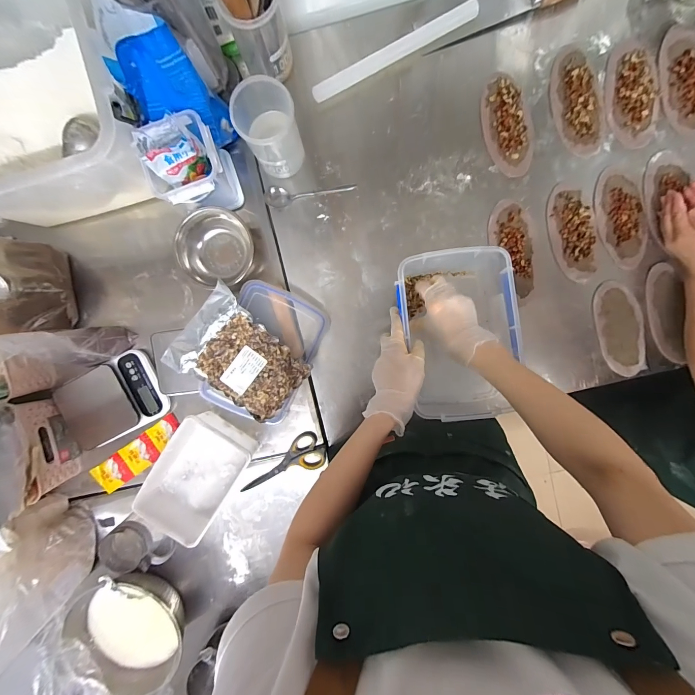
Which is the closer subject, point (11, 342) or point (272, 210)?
point (11, 342)

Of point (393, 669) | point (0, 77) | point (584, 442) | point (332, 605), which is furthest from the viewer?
point (0, 77)

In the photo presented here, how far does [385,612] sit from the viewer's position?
0.235 meters

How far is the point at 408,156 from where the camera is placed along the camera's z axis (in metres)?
0.591

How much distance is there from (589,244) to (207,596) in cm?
103.5

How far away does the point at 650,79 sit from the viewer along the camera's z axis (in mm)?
541

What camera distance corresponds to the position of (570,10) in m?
0.560

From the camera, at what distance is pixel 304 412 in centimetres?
63.5

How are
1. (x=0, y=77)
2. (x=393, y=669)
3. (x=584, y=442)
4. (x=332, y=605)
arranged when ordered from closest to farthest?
(x=393, y=669), (x=332, y=605), (x=584, y=442), (x=0, y=77)

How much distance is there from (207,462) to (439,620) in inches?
21.91

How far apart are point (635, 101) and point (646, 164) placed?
0.107 m

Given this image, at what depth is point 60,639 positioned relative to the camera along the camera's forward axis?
0.575 metres

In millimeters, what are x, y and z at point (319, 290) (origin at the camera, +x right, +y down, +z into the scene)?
(-55, -113, 623)

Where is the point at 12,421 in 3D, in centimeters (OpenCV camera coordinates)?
(-55.0, 12.1, 51.6)

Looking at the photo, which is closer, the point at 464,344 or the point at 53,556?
the point at 464,344

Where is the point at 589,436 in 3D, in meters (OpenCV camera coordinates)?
(0.276, 0.101, 0.359)

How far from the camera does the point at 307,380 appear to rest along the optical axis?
24.68 inches

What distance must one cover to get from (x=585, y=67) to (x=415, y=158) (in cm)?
31.8

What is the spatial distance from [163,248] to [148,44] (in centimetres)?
31.2

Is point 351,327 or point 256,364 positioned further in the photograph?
point 351,327

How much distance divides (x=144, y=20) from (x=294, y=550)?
2.327 ft

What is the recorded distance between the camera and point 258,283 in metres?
0.583

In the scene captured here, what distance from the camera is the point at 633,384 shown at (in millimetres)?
667
